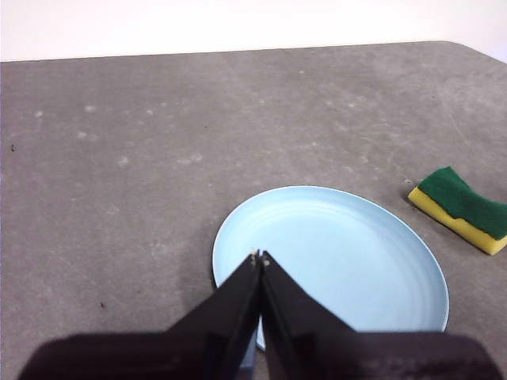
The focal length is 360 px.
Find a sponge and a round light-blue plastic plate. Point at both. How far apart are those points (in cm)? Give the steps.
Sponge: pixel (478, 218), depth ≈ 36.9 cm
Round light-blue plastic plate: pixel (347, 251), depth ≈ 35.1 cm
Difference across the image ≈ 14.1 cm
Depth difference = 36.9 − 35.1 = 1.8 cm
Straight-line distance = √(difference across the image² + depth difference²) = √(14.1² + 1.8²) = 14.2 cm
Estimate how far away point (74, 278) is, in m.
0.299
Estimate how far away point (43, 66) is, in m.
0.601
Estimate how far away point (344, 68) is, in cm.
75.9
